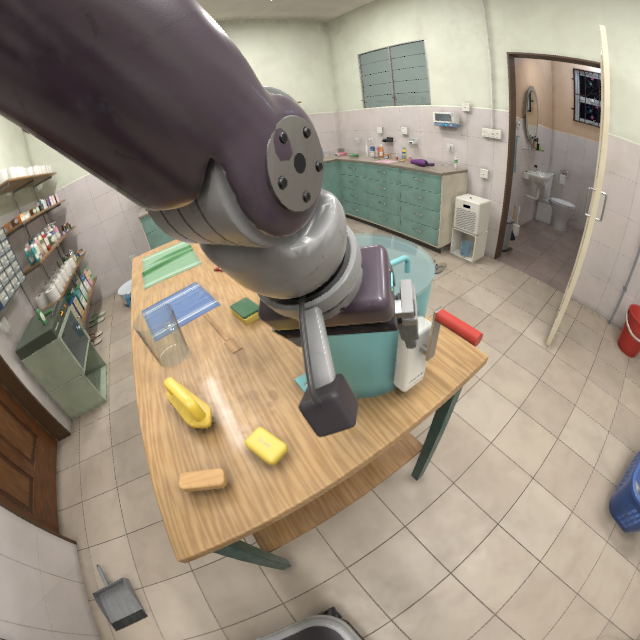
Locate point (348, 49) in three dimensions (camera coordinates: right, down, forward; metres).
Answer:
(0.374, -3.546, 2.600)

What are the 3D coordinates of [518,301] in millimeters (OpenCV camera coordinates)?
(1644, -153, 2002)

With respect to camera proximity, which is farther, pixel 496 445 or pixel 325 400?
pixel 496 445

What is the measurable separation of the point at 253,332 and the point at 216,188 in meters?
0.746

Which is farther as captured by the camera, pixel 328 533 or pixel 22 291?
pixel 22 291

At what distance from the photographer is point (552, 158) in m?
3.047

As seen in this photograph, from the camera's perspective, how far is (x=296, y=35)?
2493mm

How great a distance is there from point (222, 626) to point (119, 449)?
1174 millimetres

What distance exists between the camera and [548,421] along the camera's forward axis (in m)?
1.174

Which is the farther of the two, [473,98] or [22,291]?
[473,98]

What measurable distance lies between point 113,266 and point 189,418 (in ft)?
10.965

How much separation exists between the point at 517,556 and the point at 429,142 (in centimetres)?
346.4

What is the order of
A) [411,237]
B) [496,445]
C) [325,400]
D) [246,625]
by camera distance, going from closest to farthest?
[325,400] → [246,625] → [496,445] → [411,237]

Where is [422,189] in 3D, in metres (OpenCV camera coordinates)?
(0.984, -1.253, 2.464)

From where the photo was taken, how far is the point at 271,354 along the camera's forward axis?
725mm

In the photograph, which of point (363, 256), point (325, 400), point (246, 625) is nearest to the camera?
point (325, 400)

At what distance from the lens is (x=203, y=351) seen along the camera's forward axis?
2.501 ft

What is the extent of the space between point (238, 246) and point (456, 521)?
4.425 ft

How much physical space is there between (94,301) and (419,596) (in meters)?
4.119

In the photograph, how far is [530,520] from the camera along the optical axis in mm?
817

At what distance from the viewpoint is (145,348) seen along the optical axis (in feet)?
2.629

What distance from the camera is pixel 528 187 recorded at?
2.967 metres

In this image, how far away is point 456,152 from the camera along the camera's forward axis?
92.97 inches
